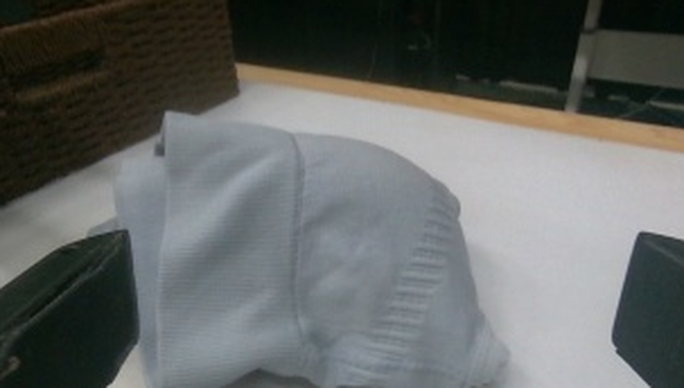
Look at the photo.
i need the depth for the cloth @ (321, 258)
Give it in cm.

It's roughly 19.9 cm from the lens.

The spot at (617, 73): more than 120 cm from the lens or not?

Yes.

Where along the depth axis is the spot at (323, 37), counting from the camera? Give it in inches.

Around 71.5 in.

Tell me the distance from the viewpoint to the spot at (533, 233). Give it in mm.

Somewhere near 304 mm.

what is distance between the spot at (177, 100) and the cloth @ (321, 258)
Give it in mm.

That's roughly 340 mm.

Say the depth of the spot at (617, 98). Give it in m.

The spot at (617, 98) sits about 1.953 m away.

